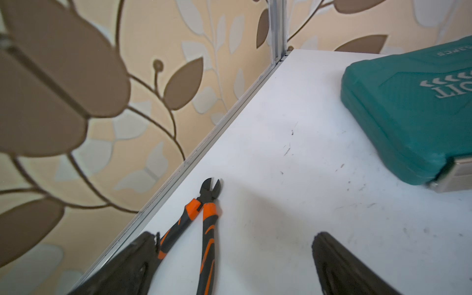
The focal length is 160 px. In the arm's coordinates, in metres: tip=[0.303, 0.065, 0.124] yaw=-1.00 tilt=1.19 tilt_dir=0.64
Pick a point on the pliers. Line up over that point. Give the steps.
Pliers: pixel (204, 203)
Spot straight below the gripper: (256, 268)
Error right in the picture ≈ -0.065 m
Error up in the picture ≈ 0.070 m
Picture right, in the arm's axes = (cos(yaw), sin(yaw)) = (cos(-1.00), sin(-1.00)) = (0.540, -0.841)
Picture up, in the arm's axes = (-sin(yaw), cos(yaw)) = (0.841, 0.540)
Move = error right × picture right + error up × picture up = -0.065 × (0.540, -0.841) + 0.070 × (0.841, 0.540) = (0.024, 0.092) m
Target = tip + move = (0.303, 0.065) + (0.024, 0.092) = (0.327, 0.157) m
Distance to move = √(0.024² + 0.092²) = 0.095 m
Lined up to begin with (within 0.02 m)? 0.095 ≥ 0.02, so no
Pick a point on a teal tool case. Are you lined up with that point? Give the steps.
Teal tool case: pixel (407, 93)
Spot straight below the gripper: (256, 268)
Error right in the picture ≈ 0.215 m
Error up in the picture ≈ 0.160 m
Picture right, in the arm's axes = (cos(yaw), sin(yaw)) = (cos(-1.00), sin(-1.00)) = (0.540, -0.841)
Picture up, in the arm's axes = (-sin(yaw), cos(yaw)) = (0.841, 0.540)
Move = error right × picture right + error up × picture up = 0.215 × (0.540, -0.841) + 0.160 × (0.841, 0.540) = (0.251, -0.094) m
Target = tip + move = (0.303, 0.065) + (0.251, -0.094) = (0.554, -0.029) m
Distance to move = √(0.251² + (-0.094)²) = 0.268 m
Lined up (within 0.02 m)? 0.268 ≥ 0.02, so no
